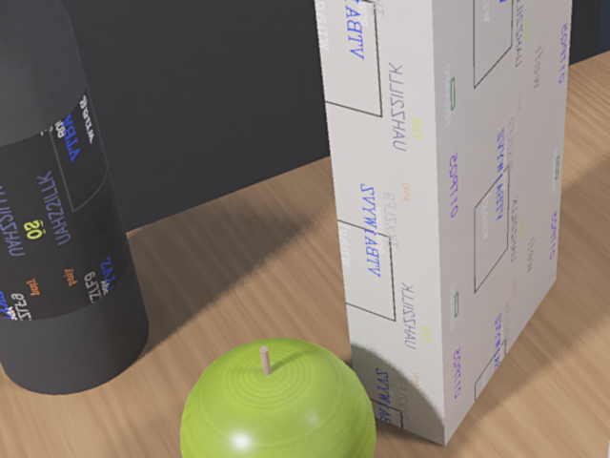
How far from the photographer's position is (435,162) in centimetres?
31.8

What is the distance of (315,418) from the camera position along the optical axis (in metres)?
0.343

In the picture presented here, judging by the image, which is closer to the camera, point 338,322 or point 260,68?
point 338,322

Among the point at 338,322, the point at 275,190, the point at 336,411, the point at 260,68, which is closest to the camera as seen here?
the point at 336,411

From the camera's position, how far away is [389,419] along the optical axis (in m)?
0.404

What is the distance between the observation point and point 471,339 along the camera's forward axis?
38.6 cm

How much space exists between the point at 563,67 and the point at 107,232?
169 millimetres

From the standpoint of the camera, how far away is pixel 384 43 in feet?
0.991

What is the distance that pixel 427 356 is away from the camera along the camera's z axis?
37.1cm

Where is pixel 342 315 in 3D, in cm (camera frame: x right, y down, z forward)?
(1.5, 3.4, 45.1)

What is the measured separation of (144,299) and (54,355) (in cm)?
6.0

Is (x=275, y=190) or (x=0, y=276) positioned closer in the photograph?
(x=0, y=276)

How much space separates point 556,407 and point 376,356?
0.070m

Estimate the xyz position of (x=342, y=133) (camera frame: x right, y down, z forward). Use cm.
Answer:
(1.1, -2.8, 33.1)

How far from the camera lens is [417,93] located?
30.6cm

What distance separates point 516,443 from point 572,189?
14.4cm

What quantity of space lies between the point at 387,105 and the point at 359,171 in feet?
0.094

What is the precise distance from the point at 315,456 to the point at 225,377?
38mm

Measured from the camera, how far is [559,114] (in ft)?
1.303

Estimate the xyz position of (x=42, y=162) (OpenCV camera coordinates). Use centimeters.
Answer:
(-8.5, -2.1, 36.9)

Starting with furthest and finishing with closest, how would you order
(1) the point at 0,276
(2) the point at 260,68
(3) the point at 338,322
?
1. (2) the point at 260,68
2. (3) the point at 338,322
3. (1) the point at 0,276

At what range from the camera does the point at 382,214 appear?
1.123 ft
